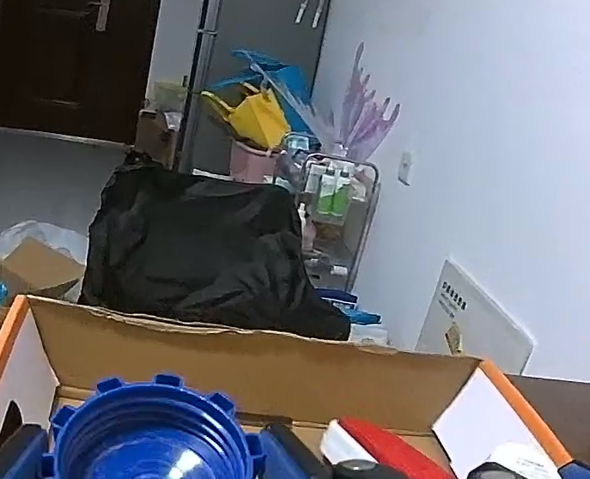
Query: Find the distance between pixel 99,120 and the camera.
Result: Looks like 439.7 centimeters.
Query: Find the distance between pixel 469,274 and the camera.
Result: Looks like 143.0 centimeters.
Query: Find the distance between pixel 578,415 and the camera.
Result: Looks like 55.9 centimeters.
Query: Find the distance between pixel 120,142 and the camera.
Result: Looks like 445.8 centimeters.
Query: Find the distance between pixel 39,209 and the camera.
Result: Looks like 284.4 centimeters.
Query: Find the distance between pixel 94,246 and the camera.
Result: Looks like 127.2 centimeters.
